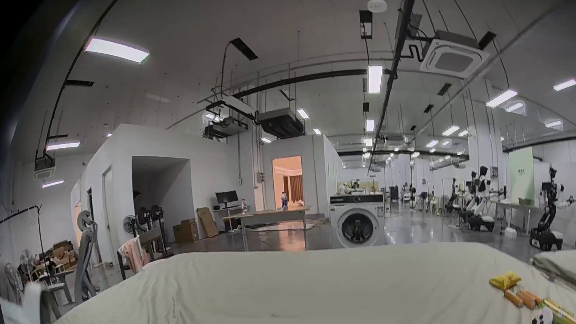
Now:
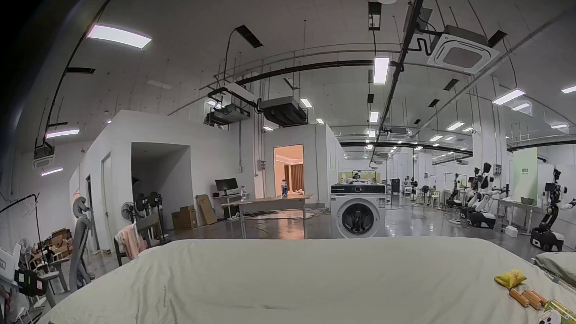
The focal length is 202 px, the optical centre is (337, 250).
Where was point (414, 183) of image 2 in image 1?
[413, 190]
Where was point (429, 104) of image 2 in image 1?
[424, 110]
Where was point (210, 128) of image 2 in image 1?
[209, 141]
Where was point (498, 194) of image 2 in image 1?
[496, 196]
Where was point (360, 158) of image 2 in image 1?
[358, 167]
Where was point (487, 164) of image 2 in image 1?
[483, 167]
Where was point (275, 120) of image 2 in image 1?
[273, 132]
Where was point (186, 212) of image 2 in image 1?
[187, 225]
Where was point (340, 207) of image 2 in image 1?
[339, 217]
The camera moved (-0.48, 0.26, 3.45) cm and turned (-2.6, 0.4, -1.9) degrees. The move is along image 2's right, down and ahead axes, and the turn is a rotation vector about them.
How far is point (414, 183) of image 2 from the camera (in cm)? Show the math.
Match in image 1: (413, 190)
Lens distortion: too large to triangulate
Depth ≈ 695.0 cm
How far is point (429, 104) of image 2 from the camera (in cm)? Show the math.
Match in image 1: (424, 110)
Lens distortion: too large to triangulate
Depth ≈ 663.6 cm
